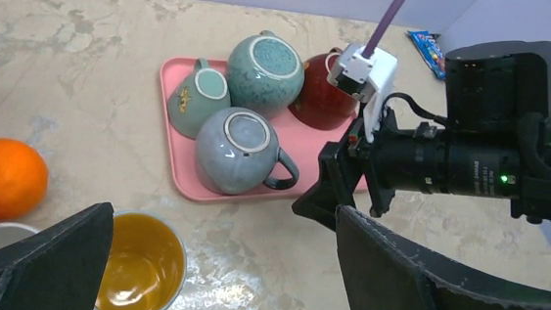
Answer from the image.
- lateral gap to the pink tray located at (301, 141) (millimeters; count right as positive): 95
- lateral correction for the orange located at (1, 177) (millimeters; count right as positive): -204
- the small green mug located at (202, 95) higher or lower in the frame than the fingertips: higher
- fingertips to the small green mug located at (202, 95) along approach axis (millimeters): 277
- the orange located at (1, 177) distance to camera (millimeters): 333
